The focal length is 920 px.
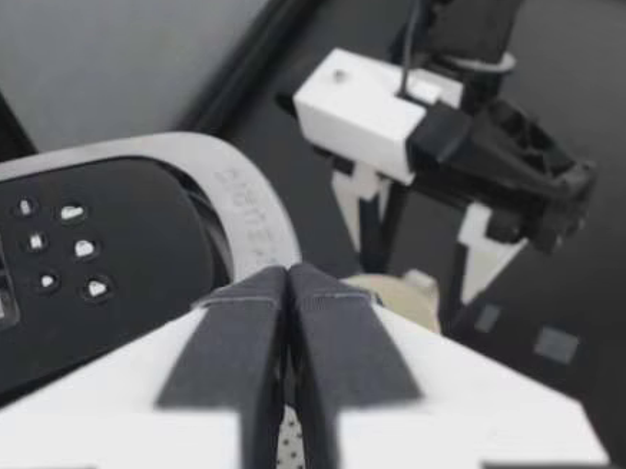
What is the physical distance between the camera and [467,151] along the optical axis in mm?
396

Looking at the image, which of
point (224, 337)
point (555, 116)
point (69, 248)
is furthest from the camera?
point (555, 116)

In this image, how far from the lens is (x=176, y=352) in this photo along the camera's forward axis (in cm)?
8.4

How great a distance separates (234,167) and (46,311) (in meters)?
0.083

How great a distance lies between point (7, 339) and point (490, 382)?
0.696 feet

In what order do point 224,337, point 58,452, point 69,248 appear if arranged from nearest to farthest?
point 58,452 → point 224,337 → point 69,248

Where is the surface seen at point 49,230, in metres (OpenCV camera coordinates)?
(-0.083, -0.001, 0.286)

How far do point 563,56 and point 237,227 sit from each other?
0.471 m

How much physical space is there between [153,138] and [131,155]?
0.011 meters

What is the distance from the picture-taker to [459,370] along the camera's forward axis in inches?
3.12

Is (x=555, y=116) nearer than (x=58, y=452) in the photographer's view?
No

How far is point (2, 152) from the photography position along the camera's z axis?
1.670ft

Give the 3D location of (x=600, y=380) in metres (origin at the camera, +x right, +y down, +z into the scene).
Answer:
(0.173, 0.088, 0.552)

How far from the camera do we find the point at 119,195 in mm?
296

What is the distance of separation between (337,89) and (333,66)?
1.5cm

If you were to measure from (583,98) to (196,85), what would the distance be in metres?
0.287

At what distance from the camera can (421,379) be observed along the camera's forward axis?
0.077m

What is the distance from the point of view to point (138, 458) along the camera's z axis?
0.201ft

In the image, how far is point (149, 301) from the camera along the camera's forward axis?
0.269m

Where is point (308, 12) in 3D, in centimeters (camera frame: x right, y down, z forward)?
(-0.4, -18.5, 76.4)

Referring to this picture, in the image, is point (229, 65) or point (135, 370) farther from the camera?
point (229, 65)

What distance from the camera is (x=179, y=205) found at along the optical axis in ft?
0.965

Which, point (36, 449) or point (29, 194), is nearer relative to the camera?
point (36, 449)
